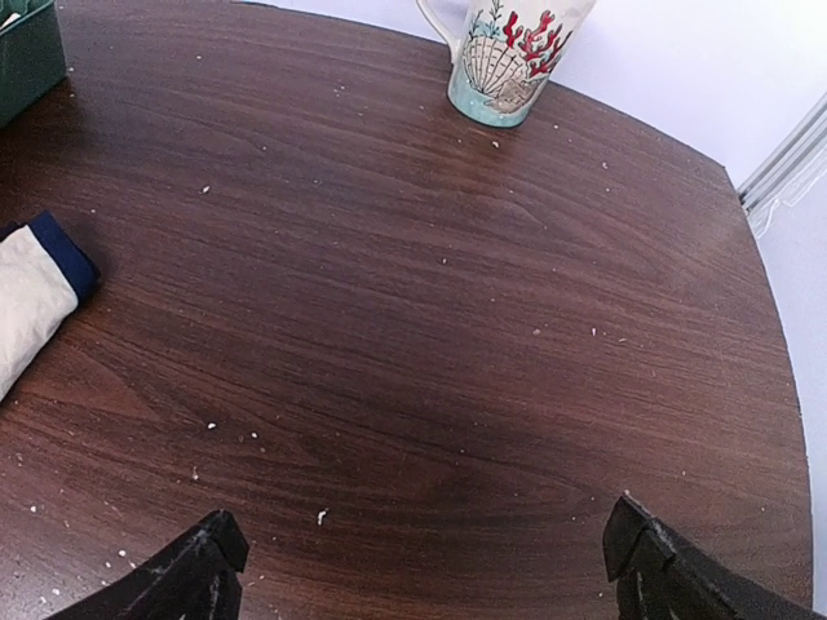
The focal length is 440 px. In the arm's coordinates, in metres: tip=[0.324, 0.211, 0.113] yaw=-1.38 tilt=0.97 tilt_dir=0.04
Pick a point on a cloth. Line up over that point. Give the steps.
Cloth: at (47, 277)
Where the gripper would land: (377, 543)
Error right in the image ≈ -0.187 m
Error up in the image ≈ 0.103 m
Image right, in the arm's axes = (cos(yaw), sin(yaw)) = (cos(-1.38), sin(-1.38)) = (0.190, -0.982)
Image up, in the arm's axes = (-sin(yaw), cos(yaw)) = (0.982, 0.190)
Move = error right × image right + error up × image up = -0.187 × (0.190, -0.982) + 0.103 × (0.982, 0.190) = (0.066, 0.203) m
Goal = tip + move = (0.324, 0.211) + (0.066, 0.203) = (0.390, 0.414) m
Distance to move = √(0.066² + 0.203²) = 0.213 m
Lined up already (within 0.02 m)? 0.213 ≥ 0.02, so no
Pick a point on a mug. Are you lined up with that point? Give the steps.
Mug: at (507, 54)
Where the gripper would land: (377, 543)
Error right in the image ≈ 0.073 m
Error up in the image ≈ 0.308 m
Image right, in the arm's axes = (cos(yaw), sin(yaw)) = (cos(-1.38), sin(-1.38)) = (0.190, -0.982)
Image up, in the arm's axes = (-sin(yaw), cos(yaw)) = (0.982, 0.190)
Move = error right × image right + error up × image up = 0.073 × (0.190, -0.982) + 0.308 × (0.982, 0.190) = (0.316, -0.013) m
Goal = tip + move = (0.324, 0.211) + (0.316, -0.013) = (0.640, 0.198) m
Distance to move = √(0.316² + (-0.013)²) = 0.316 m
Lined up (within 0.02 m)? 0.316 ≥ 0.02, so no
